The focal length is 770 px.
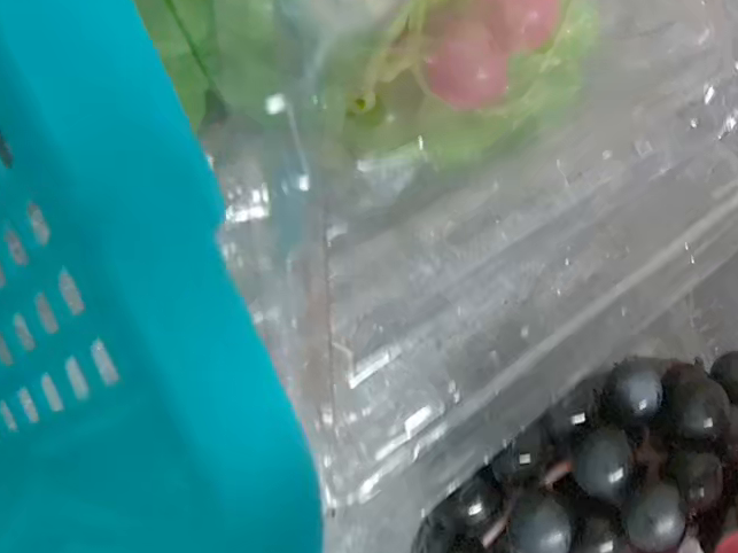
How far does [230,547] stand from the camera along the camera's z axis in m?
0.114

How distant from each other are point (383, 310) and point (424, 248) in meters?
0.022

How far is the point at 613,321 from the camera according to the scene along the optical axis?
0.847 feet

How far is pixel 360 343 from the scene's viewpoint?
9.06 inches

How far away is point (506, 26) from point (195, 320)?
0.101 meters

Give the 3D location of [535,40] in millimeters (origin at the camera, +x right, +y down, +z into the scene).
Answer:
(39, -54, 182)

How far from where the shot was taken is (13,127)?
0.391 ft

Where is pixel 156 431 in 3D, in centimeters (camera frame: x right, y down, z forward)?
(-2.6, 1.9, 11.9)

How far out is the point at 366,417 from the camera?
228mm

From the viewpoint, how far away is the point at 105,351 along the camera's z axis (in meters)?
0.123

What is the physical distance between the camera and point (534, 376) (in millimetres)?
246

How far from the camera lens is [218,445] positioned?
11.3cm

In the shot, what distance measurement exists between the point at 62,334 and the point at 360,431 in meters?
0.108

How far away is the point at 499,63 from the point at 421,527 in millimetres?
124

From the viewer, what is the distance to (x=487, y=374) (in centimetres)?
24.1

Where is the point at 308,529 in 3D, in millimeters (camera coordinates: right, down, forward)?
(-7, 32, 114)
